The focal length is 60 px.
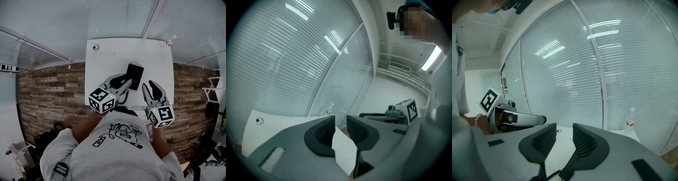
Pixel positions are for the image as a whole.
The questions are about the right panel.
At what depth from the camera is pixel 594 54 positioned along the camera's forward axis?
422mm

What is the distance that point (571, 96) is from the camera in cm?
58.8

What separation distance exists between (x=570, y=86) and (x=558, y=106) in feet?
0.87

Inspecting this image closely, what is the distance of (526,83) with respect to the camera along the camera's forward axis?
900 millimetres

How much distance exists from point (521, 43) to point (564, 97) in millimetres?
1245

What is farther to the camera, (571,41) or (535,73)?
(535,73)

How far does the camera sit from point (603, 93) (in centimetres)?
42.8

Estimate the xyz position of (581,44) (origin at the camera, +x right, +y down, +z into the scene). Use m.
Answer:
(0.139, -0.406, 0.476)

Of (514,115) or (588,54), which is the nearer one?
(514,115)

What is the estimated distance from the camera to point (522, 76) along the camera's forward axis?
3.070 ft

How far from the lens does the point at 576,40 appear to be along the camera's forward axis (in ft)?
1.59

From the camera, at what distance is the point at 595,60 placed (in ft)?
1.49

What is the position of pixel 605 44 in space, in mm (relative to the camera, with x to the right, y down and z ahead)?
(319, -376, 384)

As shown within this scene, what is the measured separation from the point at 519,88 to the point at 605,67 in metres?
1.30

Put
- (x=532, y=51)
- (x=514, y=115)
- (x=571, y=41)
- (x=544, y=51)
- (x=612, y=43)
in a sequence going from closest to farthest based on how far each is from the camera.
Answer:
(x=514, y=115) < (x=612, y=43) < (x=571, y=41) < (x=544, y=51) < (x=532, y=51)

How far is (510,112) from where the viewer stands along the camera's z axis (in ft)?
0.33

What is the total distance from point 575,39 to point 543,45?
0.40m
